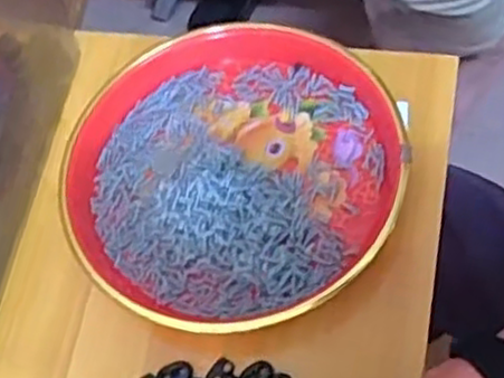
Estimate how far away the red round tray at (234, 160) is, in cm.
52.4
